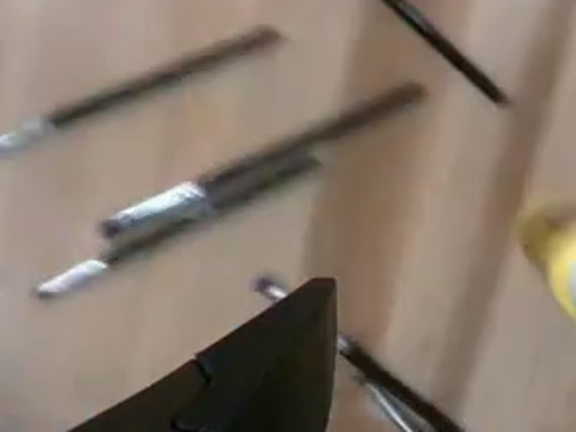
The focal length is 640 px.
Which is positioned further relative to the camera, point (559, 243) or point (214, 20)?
point (214, 20)

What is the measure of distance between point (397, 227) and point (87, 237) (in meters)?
0.136

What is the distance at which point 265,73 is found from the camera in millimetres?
275

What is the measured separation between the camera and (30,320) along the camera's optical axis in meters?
0.310

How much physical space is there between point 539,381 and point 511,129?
11.1cm

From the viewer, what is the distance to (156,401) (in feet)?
0.227

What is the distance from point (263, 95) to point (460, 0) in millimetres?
91

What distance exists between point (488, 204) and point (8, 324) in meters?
0.220

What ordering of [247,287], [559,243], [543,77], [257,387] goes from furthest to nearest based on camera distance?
1. [247,287]
2. [543,77]
3. [559,243]
4. [257,387]

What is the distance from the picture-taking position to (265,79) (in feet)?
0.902

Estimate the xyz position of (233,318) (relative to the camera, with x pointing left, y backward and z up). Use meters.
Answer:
(0.022, -0.291, -0.045)

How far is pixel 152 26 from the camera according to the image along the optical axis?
28.2cm

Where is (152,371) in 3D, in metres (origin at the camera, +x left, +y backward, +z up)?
(0.059, -0.301, -0.070)

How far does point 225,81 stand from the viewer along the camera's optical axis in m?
0.278

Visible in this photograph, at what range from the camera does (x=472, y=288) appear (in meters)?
0.268

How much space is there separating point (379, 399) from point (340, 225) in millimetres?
78

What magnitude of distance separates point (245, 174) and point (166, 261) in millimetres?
52

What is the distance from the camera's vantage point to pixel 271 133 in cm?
27.7

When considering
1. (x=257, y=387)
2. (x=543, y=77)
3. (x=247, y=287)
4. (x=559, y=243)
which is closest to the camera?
(x=257, y=387)

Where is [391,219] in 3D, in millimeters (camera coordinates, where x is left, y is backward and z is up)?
(-45, -271, -2)

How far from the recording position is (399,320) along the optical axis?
0.276 meters

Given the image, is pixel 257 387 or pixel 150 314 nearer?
pixel 257 387

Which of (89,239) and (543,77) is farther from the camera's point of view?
(89,239)
